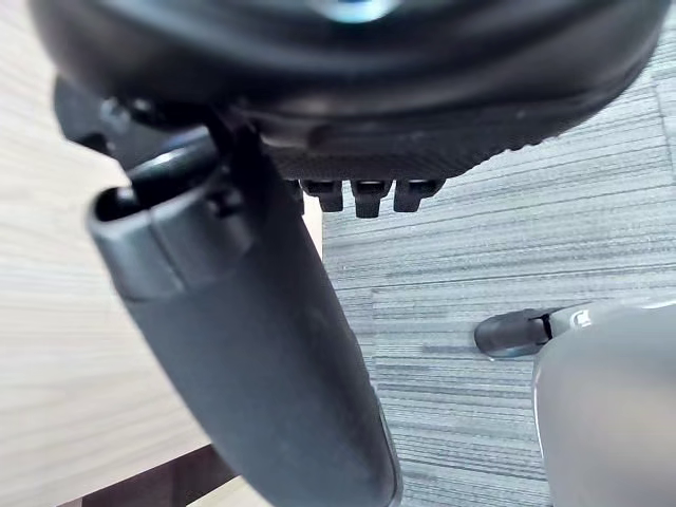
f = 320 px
Operator: What is the distance between the camera and the spot at pixel <86, 252>?
(A) 0.130 m
(B) 0.059 m
(C) 0.027 m
(D) 0.283 m
Robot: (D)
Operator: What is the distance between the camera and the spot at pixel <27, 332>?
(A) 0.109 m
(B) 0.240 m
(C) 0.050 m
(D) 0.023 m
Robot: (B)
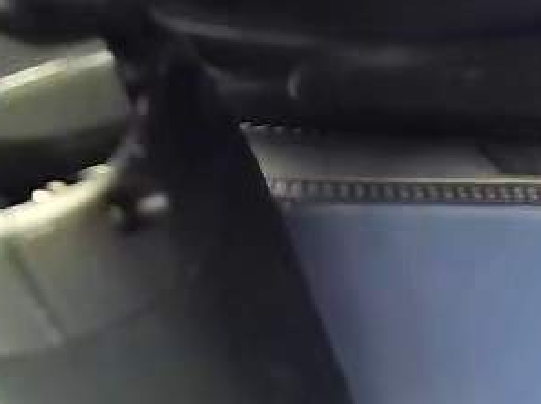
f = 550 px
Operator: What is the distance between the camera and the spot at pixel <255, 186>?
(A) 0.098 m
(B) 0.064 m
(C) 0.042 m
Robot: (B)
Operator: What is the distance between the camera and the spot at pixel <412, 28>?
(A) 0.030 m
(B) 0.087 m
(C) 0.051 m
Robot: (C)
